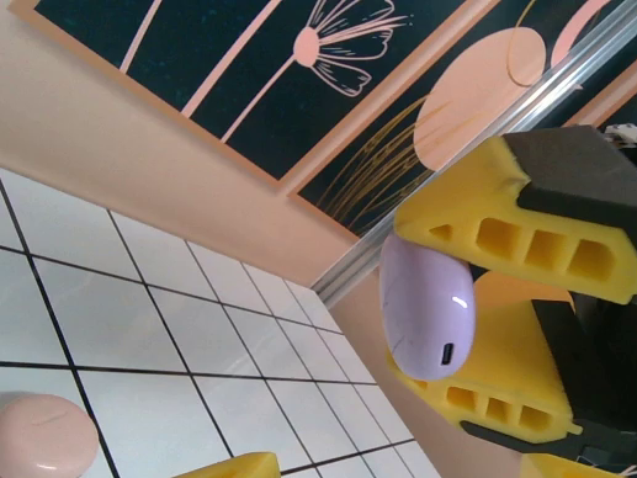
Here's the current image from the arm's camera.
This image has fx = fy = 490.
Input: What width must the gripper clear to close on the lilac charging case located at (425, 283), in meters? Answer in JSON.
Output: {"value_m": 0.026}
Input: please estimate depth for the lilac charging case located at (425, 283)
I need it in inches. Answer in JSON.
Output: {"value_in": 5.1}
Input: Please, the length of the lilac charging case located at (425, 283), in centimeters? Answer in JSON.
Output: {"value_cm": 3.7}
